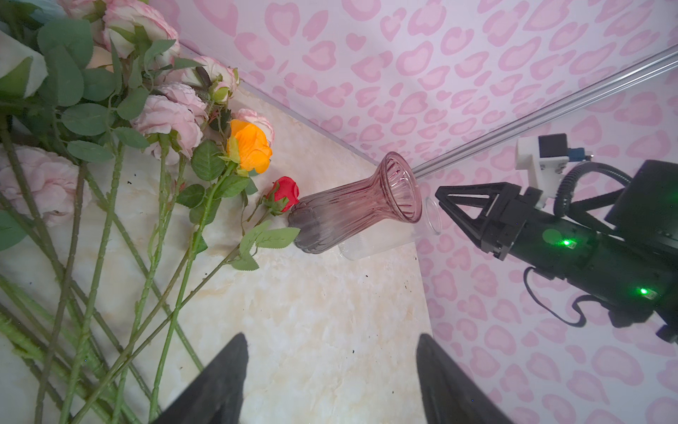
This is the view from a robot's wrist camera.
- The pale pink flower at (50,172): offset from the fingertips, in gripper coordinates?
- Left by 243 mm, then up by 23 mm, then forward by 142 mm
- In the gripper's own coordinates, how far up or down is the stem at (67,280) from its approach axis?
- Down by 57 mm
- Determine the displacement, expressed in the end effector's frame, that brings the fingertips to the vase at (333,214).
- Right by 8 mm, then down by 77 mm, then forward by 260 mm
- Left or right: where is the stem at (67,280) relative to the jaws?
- Left
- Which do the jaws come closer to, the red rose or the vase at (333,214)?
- The vase
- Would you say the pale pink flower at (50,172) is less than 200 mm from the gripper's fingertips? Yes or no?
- No
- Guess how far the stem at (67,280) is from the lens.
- 210 mm
